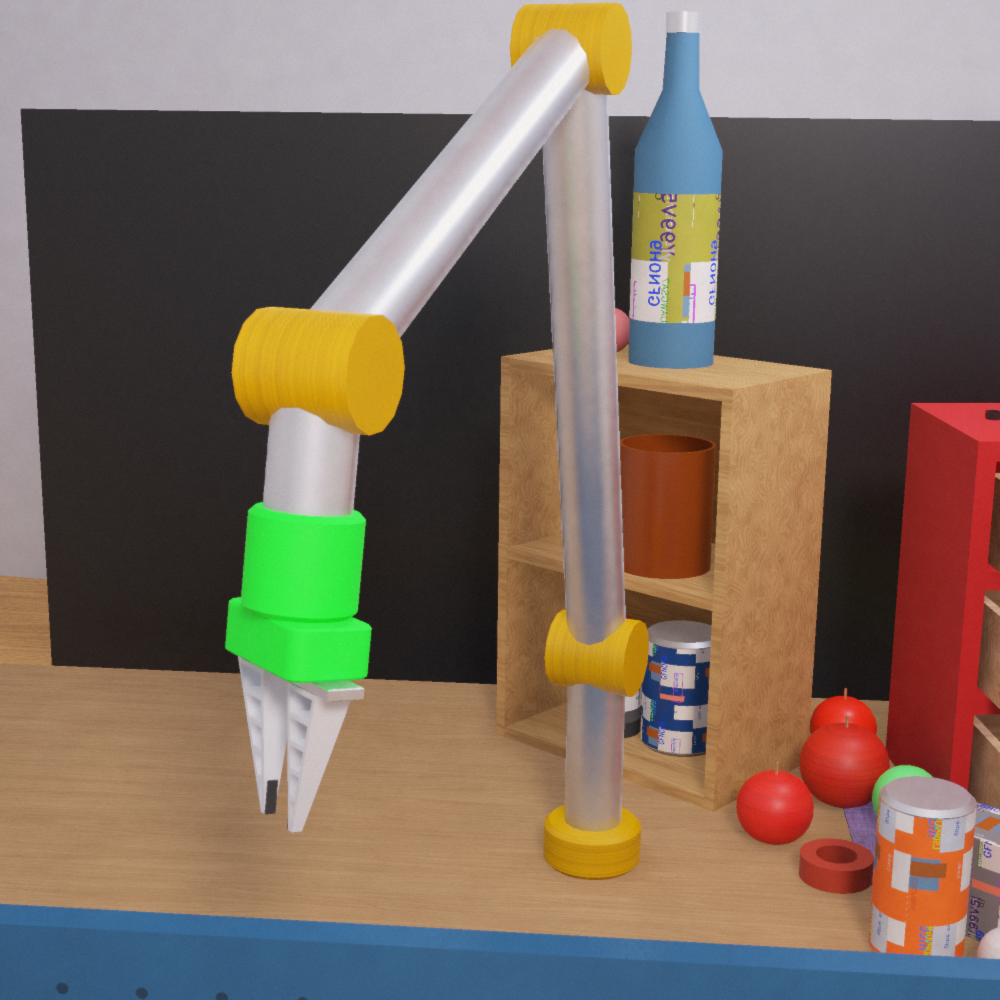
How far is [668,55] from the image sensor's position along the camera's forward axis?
4.407 ft

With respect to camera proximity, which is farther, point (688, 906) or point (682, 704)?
point (682, 704)

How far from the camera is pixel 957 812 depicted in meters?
1.071

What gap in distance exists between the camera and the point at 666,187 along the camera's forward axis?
134.2 cm

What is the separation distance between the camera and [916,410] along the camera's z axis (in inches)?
54.57

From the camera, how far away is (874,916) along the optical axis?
1.114m

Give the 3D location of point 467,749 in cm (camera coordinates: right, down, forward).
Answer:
(-3.1, 23.5, 148.0)

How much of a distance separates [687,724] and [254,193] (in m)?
0.759

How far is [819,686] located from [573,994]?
1088 millimetres

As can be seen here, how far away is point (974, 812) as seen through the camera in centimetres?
108.2

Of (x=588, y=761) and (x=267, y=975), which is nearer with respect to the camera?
(x=267, y=975)

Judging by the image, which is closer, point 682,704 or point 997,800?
point 997,800

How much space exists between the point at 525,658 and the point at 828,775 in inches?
12.78

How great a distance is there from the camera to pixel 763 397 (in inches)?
51.25

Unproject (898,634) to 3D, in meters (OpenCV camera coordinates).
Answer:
(0.364, 0.123, 1.438)

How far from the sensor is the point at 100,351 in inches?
70.31

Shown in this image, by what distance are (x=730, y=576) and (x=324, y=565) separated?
61.2 centimetres
